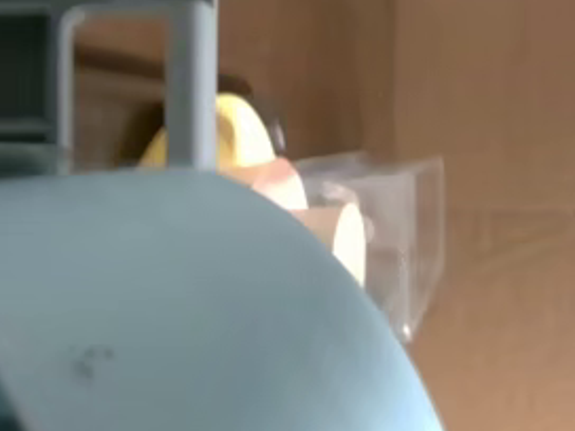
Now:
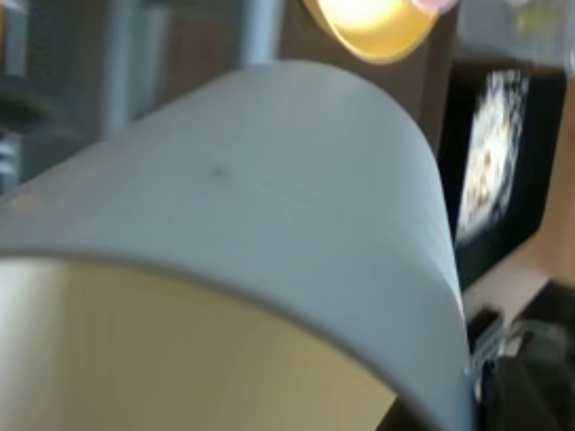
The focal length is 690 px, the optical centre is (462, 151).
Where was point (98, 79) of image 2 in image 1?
out of view
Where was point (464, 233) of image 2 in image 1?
out of view
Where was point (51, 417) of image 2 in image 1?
out of view
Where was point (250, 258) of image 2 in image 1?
out of view
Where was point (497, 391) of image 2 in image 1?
on the gripper
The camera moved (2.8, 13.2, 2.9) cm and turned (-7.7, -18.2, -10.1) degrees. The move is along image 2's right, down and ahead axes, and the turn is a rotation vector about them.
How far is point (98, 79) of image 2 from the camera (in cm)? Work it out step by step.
In image 1: out of view, so can't triangulate
Depth ~ 20.3 cm
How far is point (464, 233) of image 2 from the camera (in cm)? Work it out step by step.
In image 1: out of view, so can't triangulate
Depth ~ 66.0 cm
